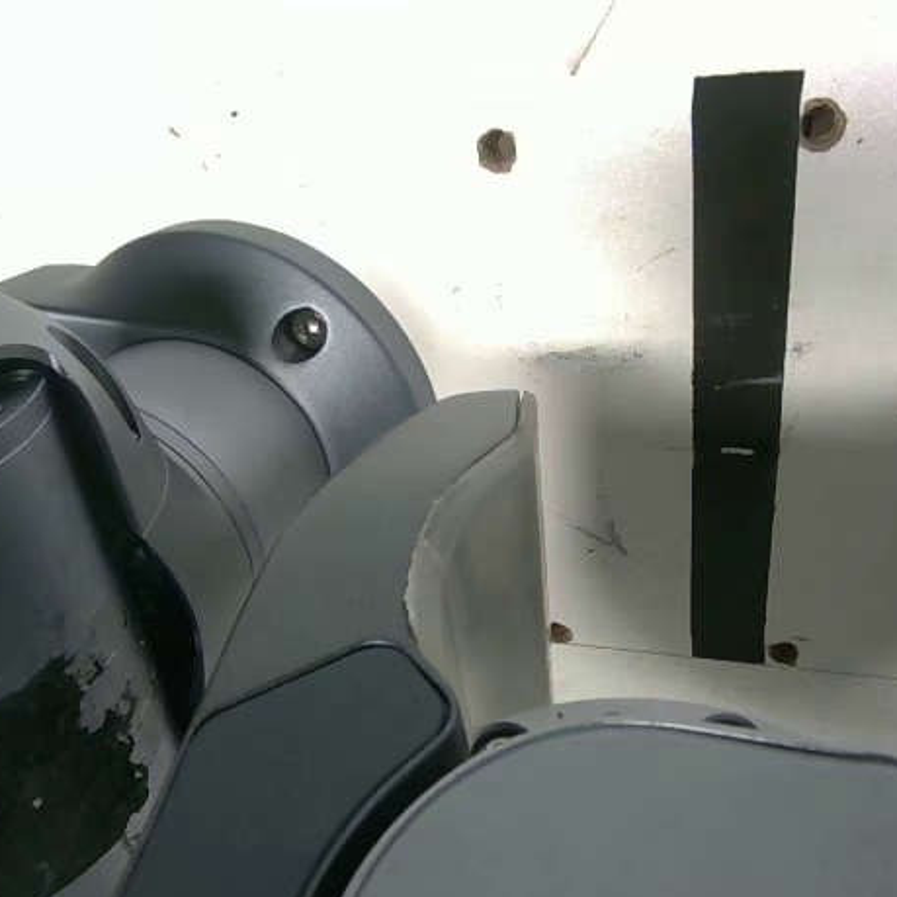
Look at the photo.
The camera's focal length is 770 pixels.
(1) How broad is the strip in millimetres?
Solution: 20 mm
